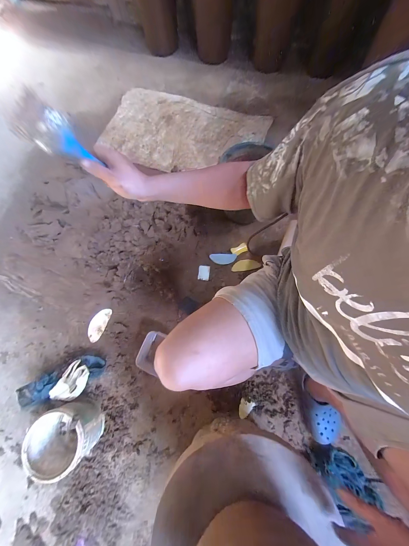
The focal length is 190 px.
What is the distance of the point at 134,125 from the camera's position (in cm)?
106.9

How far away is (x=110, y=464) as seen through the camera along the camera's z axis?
0.65 metres

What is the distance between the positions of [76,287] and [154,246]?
0.40 meters

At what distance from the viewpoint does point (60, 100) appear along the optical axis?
1.24m

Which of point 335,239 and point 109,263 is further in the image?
point 109,263

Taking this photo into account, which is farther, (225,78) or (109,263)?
(225,78)

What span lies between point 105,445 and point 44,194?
978 mm

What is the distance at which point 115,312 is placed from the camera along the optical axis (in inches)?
31.09

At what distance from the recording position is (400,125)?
0.16 metres

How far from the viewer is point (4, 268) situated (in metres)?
0.84

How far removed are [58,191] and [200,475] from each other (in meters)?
1.04

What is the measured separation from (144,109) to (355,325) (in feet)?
4.66

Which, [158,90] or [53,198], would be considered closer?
[53,198]

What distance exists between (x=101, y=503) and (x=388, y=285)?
999 millimetres

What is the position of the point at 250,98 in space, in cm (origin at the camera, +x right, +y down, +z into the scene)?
(25.1, -95.6, 104.3)

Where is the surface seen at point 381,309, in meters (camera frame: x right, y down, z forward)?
(0.179, 0.037, 0.192)

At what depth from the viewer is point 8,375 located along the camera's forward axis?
73.0 cm

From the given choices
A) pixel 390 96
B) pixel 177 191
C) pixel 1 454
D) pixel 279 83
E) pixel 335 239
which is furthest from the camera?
pixel 279 83

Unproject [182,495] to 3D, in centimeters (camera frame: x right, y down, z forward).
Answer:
(-4.8, 48.6, 41.6)

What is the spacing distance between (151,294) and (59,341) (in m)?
0.41

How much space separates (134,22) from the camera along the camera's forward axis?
1.29 metres

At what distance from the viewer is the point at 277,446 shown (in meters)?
0.44

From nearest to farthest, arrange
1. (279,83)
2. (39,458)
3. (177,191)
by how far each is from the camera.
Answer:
(177,191), (39,458), (279,83)
